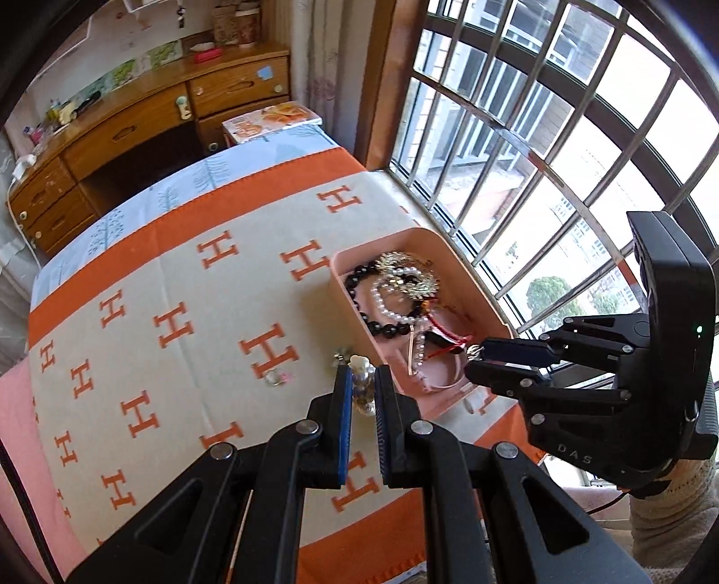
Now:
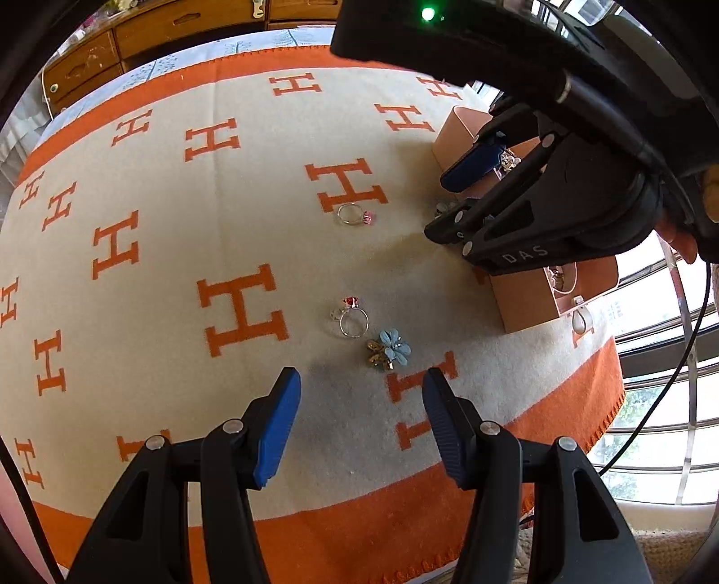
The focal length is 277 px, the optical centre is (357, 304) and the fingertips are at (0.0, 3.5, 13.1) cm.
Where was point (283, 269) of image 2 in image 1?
[246, 423]
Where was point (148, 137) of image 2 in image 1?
[127, 321]
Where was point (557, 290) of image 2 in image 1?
[439, 387]
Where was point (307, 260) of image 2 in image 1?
[257, 414]
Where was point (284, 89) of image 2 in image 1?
[210, 259]
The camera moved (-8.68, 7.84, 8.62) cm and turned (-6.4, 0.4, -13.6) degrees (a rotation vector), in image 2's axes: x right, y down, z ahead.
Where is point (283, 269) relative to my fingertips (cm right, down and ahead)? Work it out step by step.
Same point in image 1: (246, 423)
Lens distortion: too large to triangulate
Depth by eye ≈ 15.3 cm
Right of the camera = (x − centre x) × depth / focal length = (283 − 357) × 15.3 / 277 = -4.1 cm
Down from the camera = (y − centre y) × depth / focal length = (269 − 304) × 15.3 / 277 = -1.9 cm
From the fingertips = (right, down, depth) − fingertips = (-4.1, -1.9, 15.3) − (0.0, 3.5, 13.1) = (-4.1, -5.4, 2.2) cm
Would closing now pinch that exact spot? no
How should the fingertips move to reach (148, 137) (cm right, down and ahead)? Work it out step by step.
Same point in image 1: (127, 321)
Lens distortion: too large to triangulate
Depth by eye ≈ 16.0 cm
Right of the camera ≈ -18.9 cm
Down from the camera ≈ -15.2 cm
From the fingertips = (right, down, depth) − fingertips = (-18.9, -15.2, 16.0) − (0.0, 3.5, 13.1) = (-18.9, -18.7, 2.9) cm
Would closing now pinch that exact spot? no
